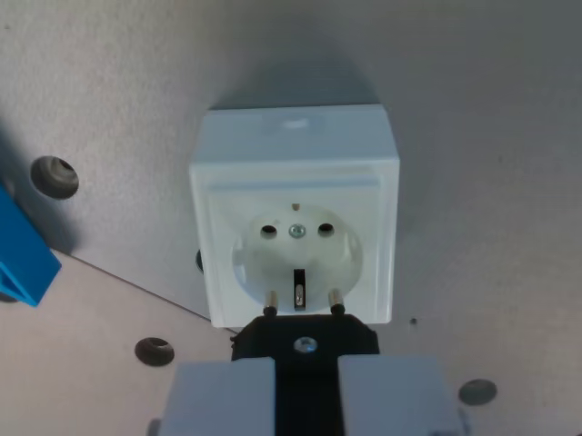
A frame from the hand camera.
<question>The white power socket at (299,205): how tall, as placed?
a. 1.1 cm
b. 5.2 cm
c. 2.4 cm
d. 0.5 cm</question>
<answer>b</answer>
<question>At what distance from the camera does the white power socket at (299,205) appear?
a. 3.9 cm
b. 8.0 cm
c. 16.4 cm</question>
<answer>c</answer>
